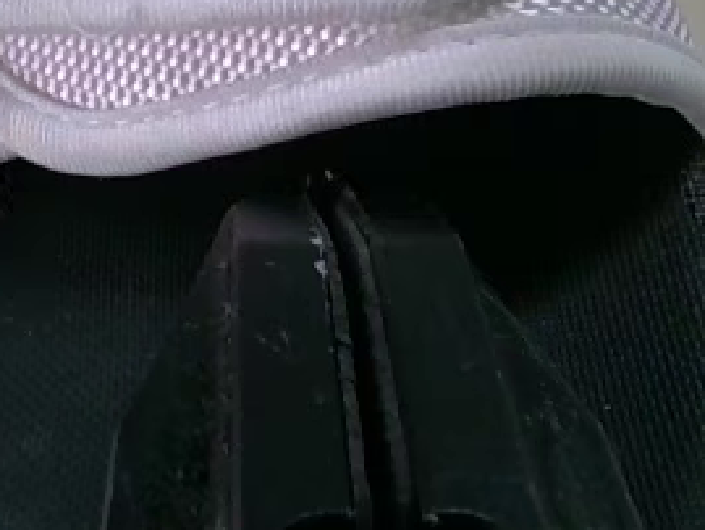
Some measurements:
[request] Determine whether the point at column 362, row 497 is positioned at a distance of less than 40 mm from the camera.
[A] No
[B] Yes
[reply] A
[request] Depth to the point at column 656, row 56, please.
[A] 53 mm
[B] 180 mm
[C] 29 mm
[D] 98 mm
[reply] D
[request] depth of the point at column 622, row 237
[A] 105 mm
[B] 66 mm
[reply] A
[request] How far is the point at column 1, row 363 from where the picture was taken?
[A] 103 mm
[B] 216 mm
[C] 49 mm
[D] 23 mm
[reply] A
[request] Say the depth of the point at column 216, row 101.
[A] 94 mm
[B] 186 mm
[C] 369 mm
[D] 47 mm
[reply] A
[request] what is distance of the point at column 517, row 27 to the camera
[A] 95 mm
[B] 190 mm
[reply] A
